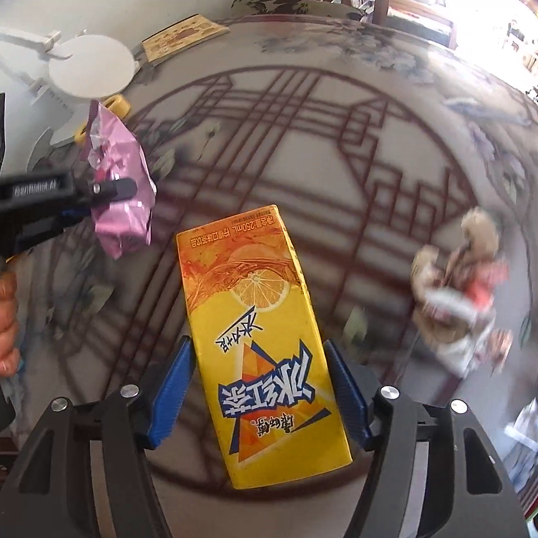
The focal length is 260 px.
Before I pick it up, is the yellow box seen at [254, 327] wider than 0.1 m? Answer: No.
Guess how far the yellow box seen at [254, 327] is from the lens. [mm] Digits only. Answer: 109
